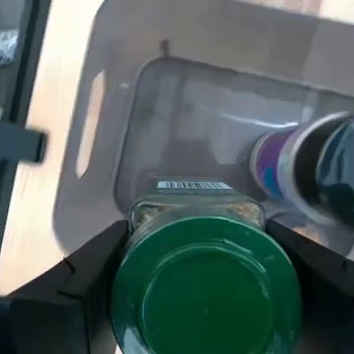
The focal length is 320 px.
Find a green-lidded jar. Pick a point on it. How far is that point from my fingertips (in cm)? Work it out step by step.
Where the fingertips would meet: pixel (191, 232), depth: about 10.9 cm
Green-lidded jar: pixel (204, 284), depth: about 6.8 cm
Forward = object depth - fingertip depth = 6.8 - 10.9 = -4.1 cm
Right of the fingertips: about -0.1 cm
Down from the fingertips: about 0.5 cm
Total distance = sqrt(forward^2 + right^2 + down^2) = sqrt((-4.1)^2 + (-0.1)^2 + 0.5^2) = 4.1 cm
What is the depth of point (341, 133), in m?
0.110
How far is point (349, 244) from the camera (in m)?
0.224
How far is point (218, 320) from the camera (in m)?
0.068
